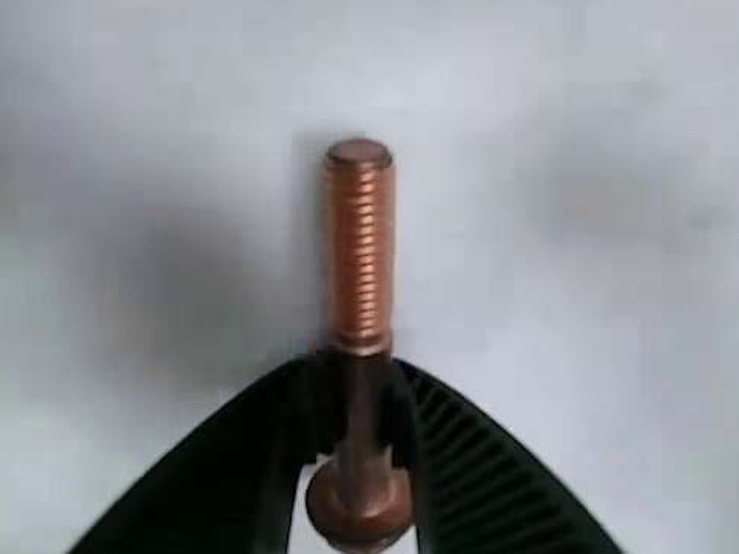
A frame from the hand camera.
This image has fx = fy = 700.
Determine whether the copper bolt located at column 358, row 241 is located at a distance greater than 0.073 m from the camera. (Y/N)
Y
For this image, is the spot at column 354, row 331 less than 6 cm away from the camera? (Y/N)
N
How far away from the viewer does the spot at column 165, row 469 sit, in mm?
101 mm
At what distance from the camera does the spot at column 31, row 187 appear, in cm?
10.9 cm
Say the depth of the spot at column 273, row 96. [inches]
4.1 in
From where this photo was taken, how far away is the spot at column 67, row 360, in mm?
131 mm
